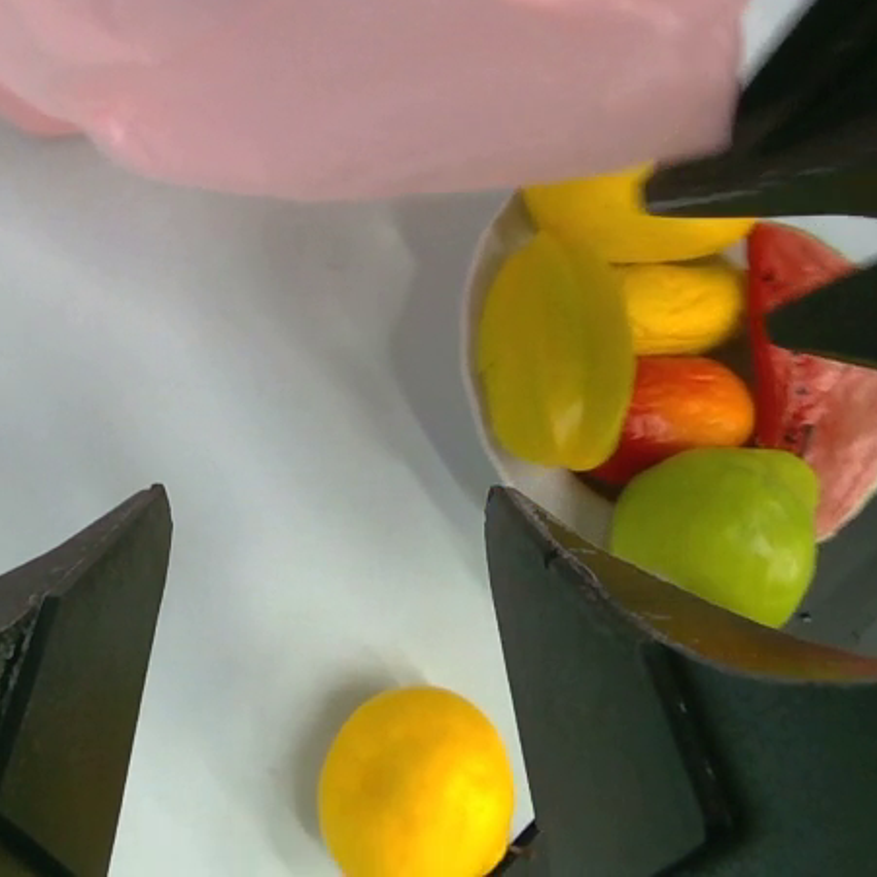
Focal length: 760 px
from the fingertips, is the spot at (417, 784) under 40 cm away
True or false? true
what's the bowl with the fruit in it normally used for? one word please serving
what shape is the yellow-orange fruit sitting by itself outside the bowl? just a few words round, like a ball
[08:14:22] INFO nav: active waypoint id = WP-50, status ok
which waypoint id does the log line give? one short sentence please the active waypoint id is WP-50.
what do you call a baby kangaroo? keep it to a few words a joey
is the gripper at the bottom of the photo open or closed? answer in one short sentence the gripper is open.
